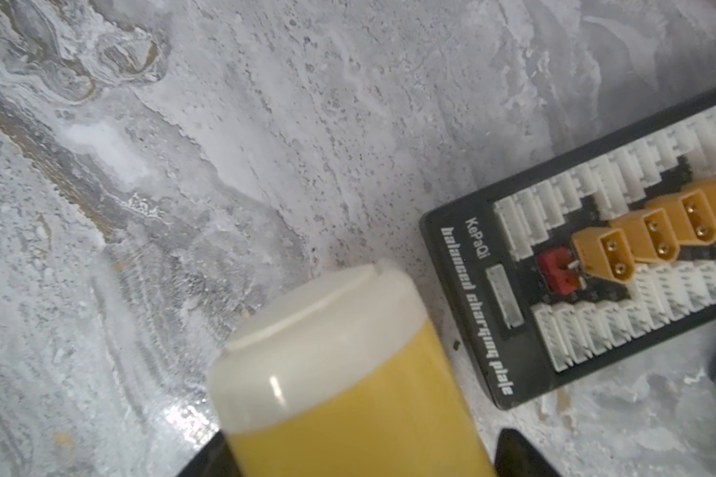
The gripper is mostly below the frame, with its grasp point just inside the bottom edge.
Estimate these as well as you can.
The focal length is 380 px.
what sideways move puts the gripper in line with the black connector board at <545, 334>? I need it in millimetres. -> Right by 59 millimetres
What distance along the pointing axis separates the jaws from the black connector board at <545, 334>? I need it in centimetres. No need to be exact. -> 4 centimetres
